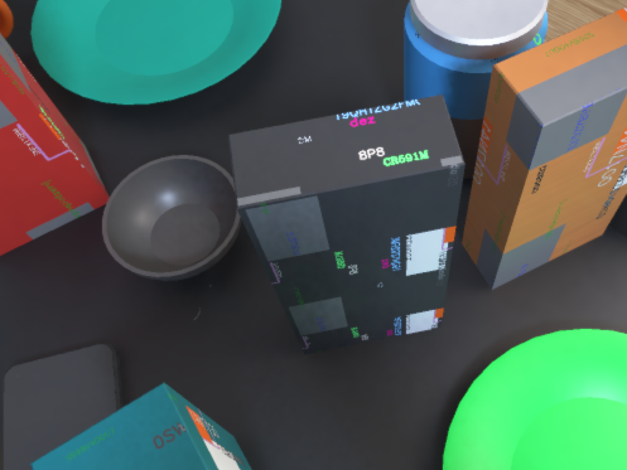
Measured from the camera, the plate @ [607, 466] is 0.351 m away.
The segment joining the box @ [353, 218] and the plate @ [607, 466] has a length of 0.223 m.
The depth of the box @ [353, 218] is 0.269 m.
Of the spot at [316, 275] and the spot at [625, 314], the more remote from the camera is the spot at [625, 314].
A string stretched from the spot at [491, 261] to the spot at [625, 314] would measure 0.096 m.
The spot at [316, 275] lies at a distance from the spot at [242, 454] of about 0.141 m.
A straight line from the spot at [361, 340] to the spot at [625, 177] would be 0.186 m long.
